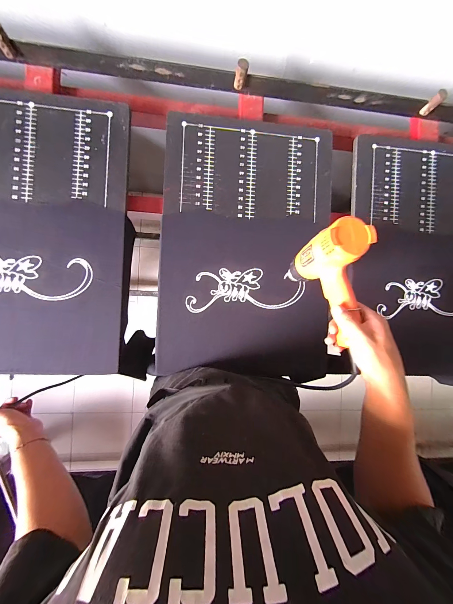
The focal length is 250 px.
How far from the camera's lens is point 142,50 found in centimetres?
107.4

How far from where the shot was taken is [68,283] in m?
0.535

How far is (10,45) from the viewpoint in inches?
19.69

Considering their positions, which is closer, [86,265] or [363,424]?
[363,424]

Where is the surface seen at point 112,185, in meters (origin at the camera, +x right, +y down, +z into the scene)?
(-0.253, -0.260, 0.549)

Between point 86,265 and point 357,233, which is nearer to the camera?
point 357,233

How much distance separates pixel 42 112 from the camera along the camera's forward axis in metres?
0.533

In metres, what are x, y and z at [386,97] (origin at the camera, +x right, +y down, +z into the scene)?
(0.399, -0.511, 0.616)

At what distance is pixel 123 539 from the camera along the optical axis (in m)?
0.207

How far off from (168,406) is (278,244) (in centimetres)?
42.2

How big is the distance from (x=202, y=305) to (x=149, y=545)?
0.410 m

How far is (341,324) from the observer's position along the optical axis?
35.1 cm

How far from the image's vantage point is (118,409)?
1.562 meters

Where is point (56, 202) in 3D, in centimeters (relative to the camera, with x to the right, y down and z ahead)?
(-37.1, -21.7, 53.8)

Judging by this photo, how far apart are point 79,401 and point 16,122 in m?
1.359

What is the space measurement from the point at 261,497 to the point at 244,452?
6.0 centimetres

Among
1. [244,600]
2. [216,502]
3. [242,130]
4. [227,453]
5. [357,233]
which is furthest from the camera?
[242,130]

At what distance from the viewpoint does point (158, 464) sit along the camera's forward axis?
0.280 meters

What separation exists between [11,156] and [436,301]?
3.532ft

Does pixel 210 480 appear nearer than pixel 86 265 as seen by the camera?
Yes

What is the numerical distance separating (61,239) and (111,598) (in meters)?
0.574

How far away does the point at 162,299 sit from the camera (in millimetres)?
552

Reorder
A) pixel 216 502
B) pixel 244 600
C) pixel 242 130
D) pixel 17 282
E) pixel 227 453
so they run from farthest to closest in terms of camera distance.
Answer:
pixel 242 130, pixel 17 282, pixel 227 453, pixel 216 502, pixel 244 600
